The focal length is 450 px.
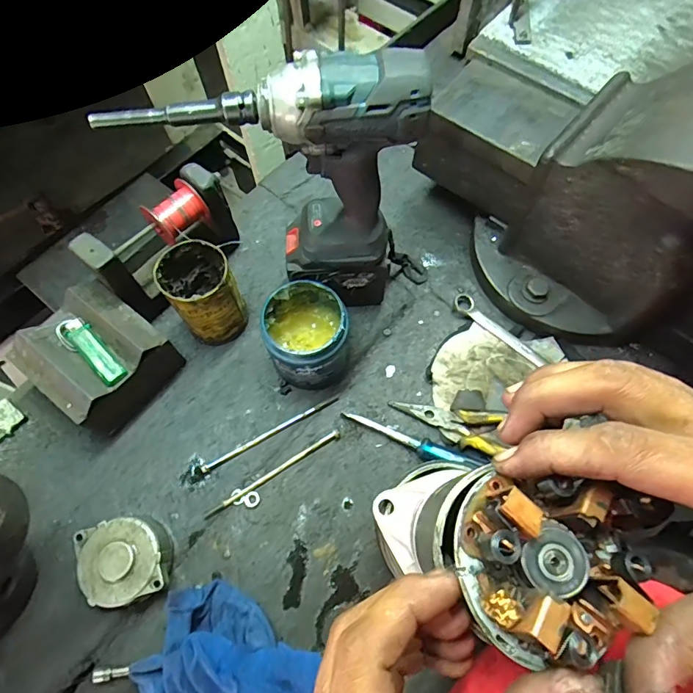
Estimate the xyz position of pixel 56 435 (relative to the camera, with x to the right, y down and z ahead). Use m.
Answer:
(-0.331, 0.102, 0.512)

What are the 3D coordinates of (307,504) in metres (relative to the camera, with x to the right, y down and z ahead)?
(-0.043, 0.172, 0.487)

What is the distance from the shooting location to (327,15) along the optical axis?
929 millimetres

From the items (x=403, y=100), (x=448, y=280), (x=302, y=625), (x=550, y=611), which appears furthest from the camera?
(x=448, y=280)

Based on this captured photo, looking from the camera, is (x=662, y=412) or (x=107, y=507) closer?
(x=662, y=412)

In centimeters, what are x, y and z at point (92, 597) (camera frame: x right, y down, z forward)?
(-23.8, 23.5, 42.0)

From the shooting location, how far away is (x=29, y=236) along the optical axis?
5.943 ft

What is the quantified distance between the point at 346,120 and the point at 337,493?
36.5 cm

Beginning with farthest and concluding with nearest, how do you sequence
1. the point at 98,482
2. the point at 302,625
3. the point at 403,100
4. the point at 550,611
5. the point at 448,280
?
1. the point at 448,280
2. the point at 98,482
3. the point at 302,625
4. the point at 403,100
5. the point at 550,611

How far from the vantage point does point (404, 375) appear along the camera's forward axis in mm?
542

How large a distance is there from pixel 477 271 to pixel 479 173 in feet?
0.392

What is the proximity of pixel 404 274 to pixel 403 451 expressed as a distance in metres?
0.234

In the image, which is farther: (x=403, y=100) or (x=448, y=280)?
(x=448, y=280)

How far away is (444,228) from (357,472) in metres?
0.353

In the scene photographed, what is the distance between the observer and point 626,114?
419 millimetres

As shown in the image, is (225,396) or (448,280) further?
(448,280)

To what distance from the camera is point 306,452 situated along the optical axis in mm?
502

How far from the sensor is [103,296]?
49.0cm

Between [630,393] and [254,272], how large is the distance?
502 mm

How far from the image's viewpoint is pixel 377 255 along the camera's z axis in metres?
0.481

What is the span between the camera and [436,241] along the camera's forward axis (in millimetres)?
619

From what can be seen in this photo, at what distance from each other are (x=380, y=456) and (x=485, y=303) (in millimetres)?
236

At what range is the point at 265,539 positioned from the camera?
18.65 inches
